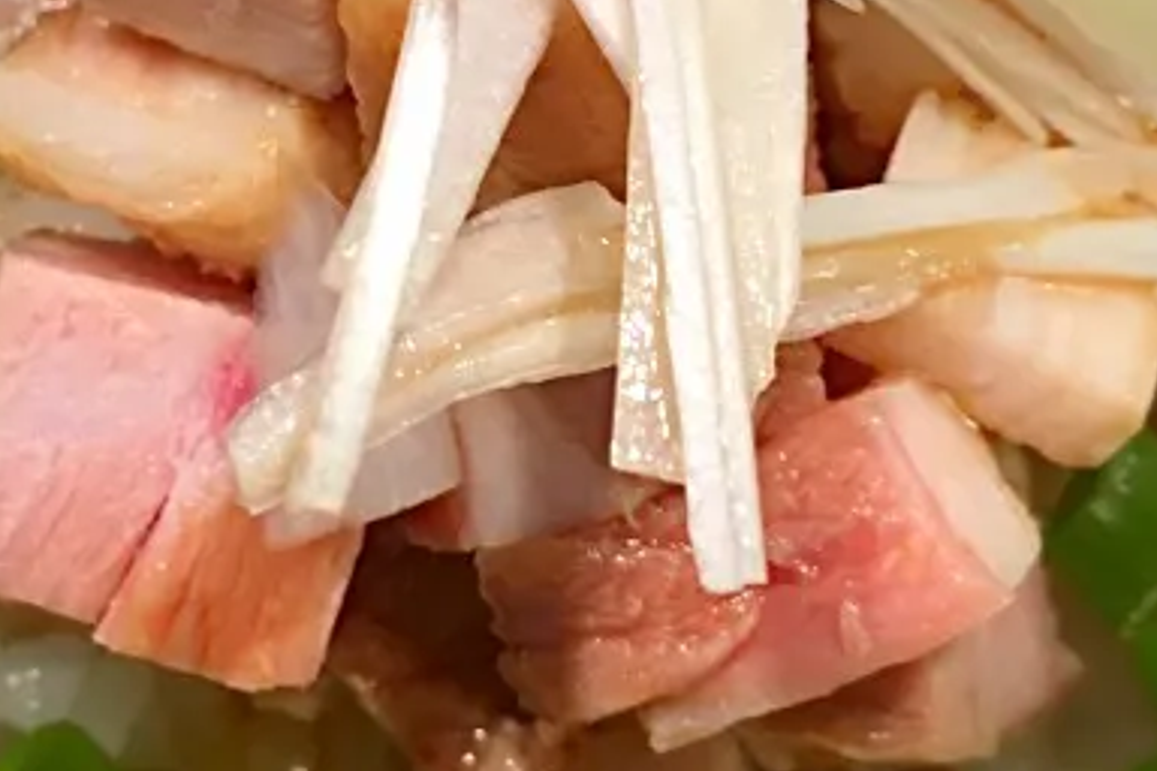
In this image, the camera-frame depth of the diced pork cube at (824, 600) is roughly 8 inches.
